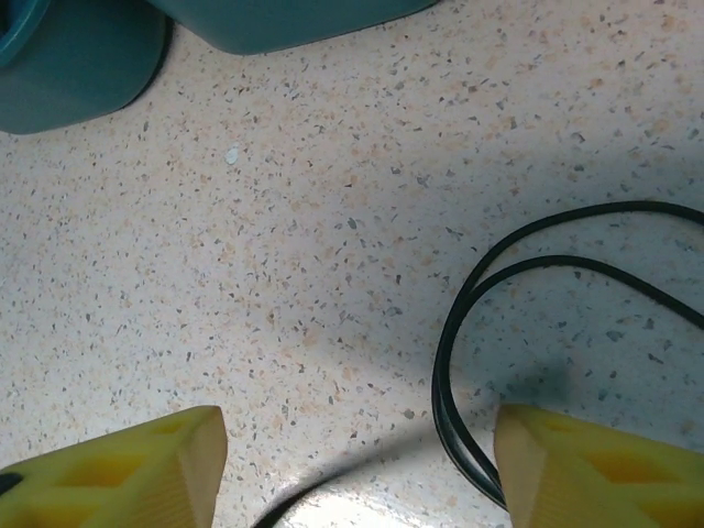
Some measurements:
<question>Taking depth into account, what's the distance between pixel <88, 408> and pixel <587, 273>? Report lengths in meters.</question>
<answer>Approx. 0.233 m.</answer>
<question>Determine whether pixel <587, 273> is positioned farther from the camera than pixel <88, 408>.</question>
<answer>No.</answer>
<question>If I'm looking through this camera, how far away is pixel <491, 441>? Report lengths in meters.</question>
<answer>Approx. 0.140 m.</answer>
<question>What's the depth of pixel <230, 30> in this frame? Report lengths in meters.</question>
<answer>Approx. 0.172 m.</answer>
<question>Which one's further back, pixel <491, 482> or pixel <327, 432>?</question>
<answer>Pixel <327, 432>.</answer>
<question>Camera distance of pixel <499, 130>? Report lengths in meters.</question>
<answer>Approx. 0.152 m.</answer>
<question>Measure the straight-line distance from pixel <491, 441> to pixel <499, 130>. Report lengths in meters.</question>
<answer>Approx. 0.107 m.</answer>
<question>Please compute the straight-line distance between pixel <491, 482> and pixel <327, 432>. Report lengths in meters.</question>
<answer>Approx. 0.060 m.</answer>
